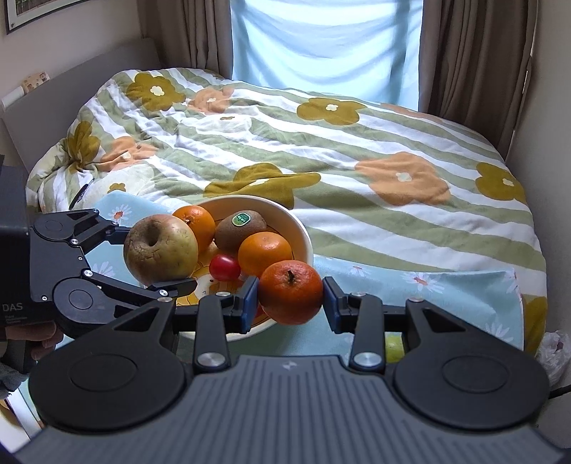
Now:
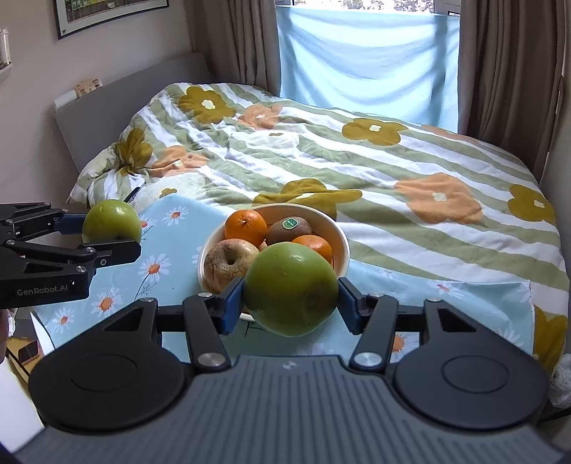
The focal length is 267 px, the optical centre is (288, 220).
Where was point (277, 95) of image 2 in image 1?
[229, 77]
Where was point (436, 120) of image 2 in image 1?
[396, 99]
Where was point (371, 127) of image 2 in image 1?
[328, 107]
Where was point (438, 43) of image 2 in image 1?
[399, 21]
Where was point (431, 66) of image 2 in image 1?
[391, 44]
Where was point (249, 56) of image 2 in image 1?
[200, 39]
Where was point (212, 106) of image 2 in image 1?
[161, 92]
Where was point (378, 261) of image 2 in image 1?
[343, 250]
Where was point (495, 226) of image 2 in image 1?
[464, 206]
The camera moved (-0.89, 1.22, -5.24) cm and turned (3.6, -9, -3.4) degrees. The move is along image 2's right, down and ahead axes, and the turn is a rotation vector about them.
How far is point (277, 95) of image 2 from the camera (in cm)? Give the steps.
Match in image 1: (229, 77)
Lens distortion: too large to triangulate
Depth by eye ≈ 167.5 cm
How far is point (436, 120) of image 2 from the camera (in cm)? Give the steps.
Match in image 1: (396, 99)
Lens distortion: too large to triangulate
Depth by eye ≈ 127.4 cm
